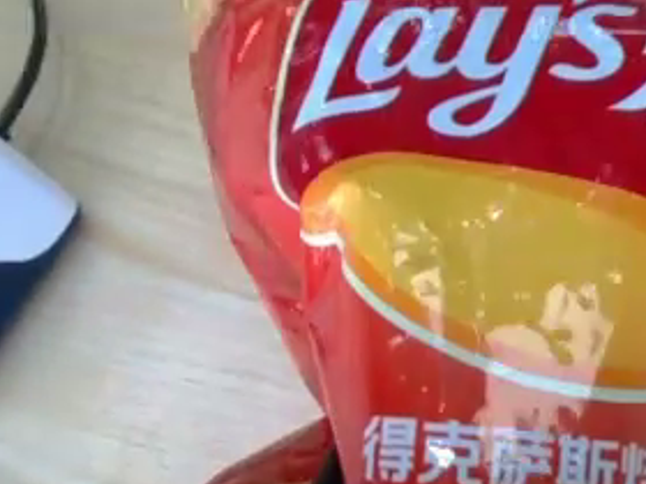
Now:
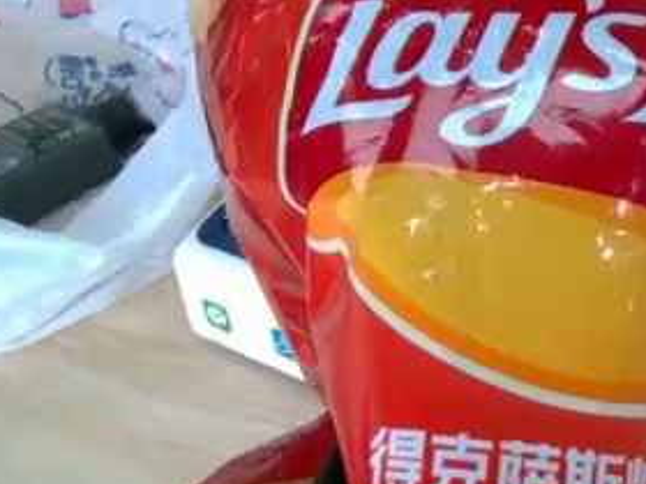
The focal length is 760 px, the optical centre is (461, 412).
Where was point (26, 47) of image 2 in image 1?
out of view
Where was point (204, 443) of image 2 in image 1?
out of view
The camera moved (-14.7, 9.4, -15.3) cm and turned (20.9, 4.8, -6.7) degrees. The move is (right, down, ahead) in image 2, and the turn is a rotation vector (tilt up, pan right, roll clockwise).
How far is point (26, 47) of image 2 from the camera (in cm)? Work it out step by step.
Same point in image 1: out of view, so can't triangulate
Depth ≈ 52.6 cm
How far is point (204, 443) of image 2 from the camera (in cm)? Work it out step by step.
Same point in image 1: out of view, so can't triangulate
Depth ≈ 34.5 cm
